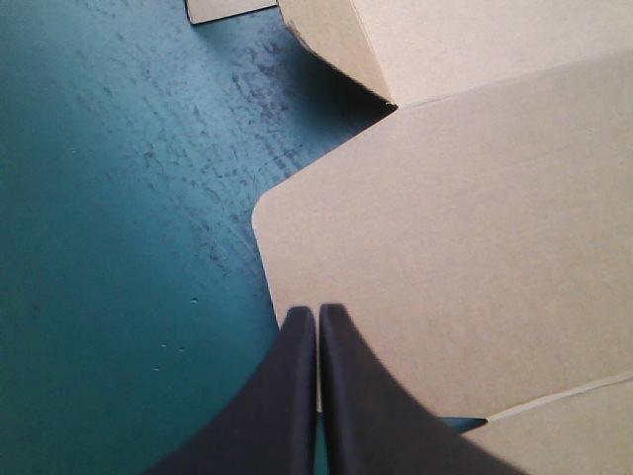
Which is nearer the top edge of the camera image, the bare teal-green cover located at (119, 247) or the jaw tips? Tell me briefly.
The bare teal-green cover located at (119, 247) is nearer the top of the camera image than the jaw tips.
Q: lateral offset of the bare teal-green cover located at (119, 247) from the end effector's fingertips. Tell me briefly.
4.5 inches to the left or so.
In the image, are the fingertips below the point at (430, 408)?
No.
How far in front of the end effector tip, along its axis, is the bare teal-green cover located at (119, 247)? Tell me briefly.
Looks like 6.5 inches.
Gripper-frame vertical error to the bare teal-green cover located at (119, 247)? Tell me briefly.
It's 2.0 inches down in the gripper's frame.
